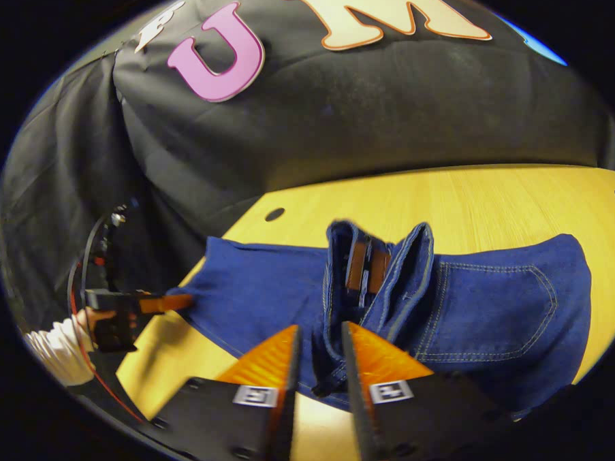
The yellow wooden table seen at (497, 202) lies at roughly 234 mm from the camera.
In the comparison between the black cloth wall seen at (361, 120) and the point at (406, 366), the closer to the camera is the point at (406, 366).
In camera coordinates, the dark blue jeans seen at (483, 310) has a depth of 142 mm.
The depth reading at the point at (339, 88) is 330 mm.
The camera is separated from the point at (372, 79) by 290 mm.
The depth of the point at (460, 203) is 271 mm.
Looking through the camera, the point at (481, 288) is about 162 mm away.
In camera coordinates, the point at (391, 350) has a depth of 95 mm.
